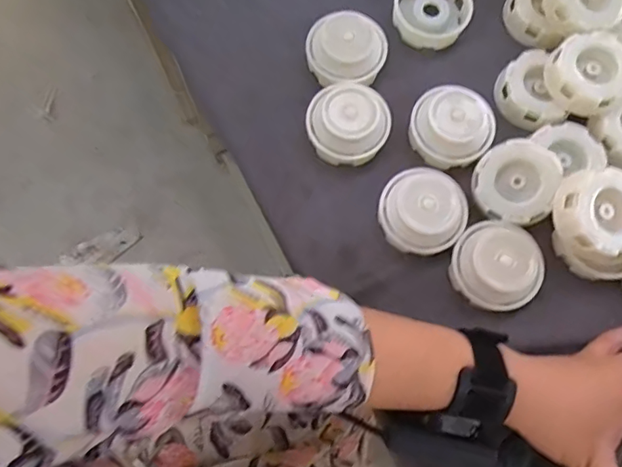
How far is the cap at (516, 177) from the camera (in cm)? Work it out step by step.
Edges: (471, 178), (563, 178)
Real size ≈ 7.0 cm
Size in the image = 563 − 471 = 92 px
Focal length ≈ 520 px
Distance from the camera = focal length × real size / size in the image = 520 × 7.0 / 92 = 39.6 cm
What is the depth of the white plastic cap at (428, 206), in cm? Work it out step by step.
Edges: (377, 211), (468, 211)
Real size ≈ 7.0 cm
Size in the image = 468 − 377 = 91 px
Distance from the camera = focal length × real size / size in the image = 520 × 7.0 / 91 = 40.0 cm
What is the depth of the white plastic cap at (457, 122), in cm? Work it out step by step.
Edges: (408, 128), (495, 128)
Real size ≈ 7.1 cm
Size in the image = 495 − 408 = 87 px
Distance from the camera = focal length × real size / size in the image = 520 × 7.1 / 87 = 42.4 cm
